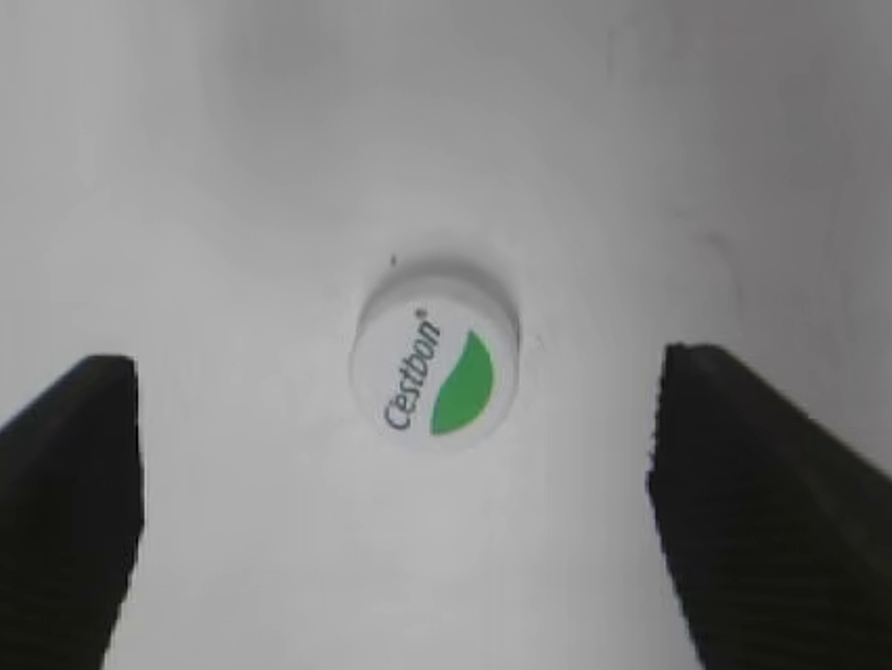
### tcp to the cap at (438, 365) along the approach axis, how far
Answer in millimetres. Use a full sentence.
The forward offset of the cap at (438, 365) from the gripper's fingertips along the gripper's pointing direction is 58 millimetres.

### The cap at (438, 365) sideways from the fingers: how far? Answer in millimetres. Use a full sentence.
Seen from the wrist camera, the cap at (438, 365) is offset from the fingertips by 8 millimetres to the right.

